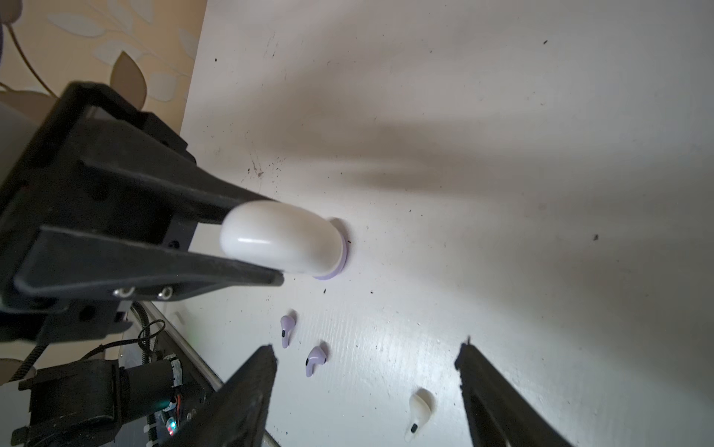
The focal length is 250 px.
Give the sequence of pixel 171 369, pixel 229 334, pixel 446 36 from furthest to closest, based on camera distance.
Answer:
pixel 171 369, pixel 229 334, pixel 446 36

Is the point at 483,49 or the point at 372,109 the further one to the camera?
the point at 372,109

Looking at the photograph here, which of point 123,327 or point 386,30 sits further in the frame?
point 386,30

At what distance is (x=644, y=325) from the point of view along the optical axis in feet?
0.412

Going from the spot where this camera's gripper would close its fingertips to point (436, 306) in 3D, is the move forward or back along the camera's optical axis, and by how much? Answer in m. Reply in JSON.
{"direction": "forward", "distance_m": 0.091}

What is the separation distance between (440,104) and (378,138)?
2.35 inches

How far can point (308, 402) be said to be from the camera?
0.792 ft

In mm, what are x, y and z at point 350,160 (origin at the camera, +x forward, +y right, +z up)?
(252, -16, 54)

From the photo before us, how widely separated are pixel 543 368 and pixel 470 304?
0.160 feet

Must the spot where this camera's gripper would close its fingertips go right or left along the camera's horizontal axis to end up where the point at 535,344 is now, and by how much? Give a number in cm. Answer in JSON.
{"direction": "right", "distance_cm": 10.2}

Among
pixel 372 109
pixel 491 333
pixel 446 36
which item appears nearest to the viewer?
pixel 491 333

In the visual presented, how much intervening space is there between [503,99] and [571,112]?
41mm

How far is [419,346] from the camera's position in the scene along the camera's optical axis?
0.189m

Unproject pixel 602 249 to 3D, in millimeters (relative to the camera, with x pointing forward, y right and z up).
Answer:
(138, 130, -17)

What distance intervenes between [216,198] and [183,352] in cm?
41.8

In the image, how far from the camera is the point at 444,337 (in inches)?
7.05

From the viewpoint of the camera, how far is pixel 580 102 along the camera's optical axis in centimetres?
15.3

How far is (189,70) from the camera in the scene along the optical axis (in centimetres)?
60.0

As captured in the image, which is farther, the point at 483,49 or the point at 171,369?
the point at 171,369

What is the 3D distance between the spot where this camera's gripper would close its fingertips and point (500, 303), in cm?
11.1

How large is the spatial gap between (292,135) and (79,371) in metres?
0.367

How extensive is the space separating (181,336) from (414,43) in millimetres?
519

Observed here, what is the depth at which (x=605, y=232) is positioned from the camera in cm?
13.8

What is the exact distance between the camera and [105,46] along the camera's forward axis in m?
0.491

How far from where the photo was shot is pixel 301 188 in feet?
0.947

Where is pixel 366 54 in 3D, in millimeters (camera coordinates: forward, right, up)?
(259, 1, 158)

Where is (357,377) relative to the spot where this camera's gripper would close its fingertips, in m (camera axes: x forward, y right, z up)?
(0.120, -0.006, -0.078)
